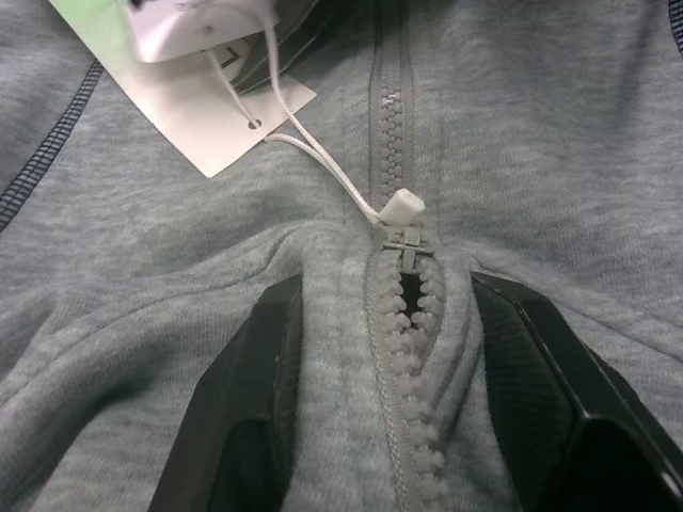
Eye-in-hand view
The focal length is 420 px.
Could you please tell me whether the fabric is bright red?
No, it is grey.
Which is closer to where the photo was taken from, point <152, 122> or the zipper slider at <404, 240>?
the zipper slider at <404, 240>
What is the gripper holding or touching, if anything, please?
The gripper's two black fingers are touching the grey fabric on either side of the zipper.
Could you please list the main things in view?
Grey zip-up garment, zipper, tags, white cord, black gripper fingers
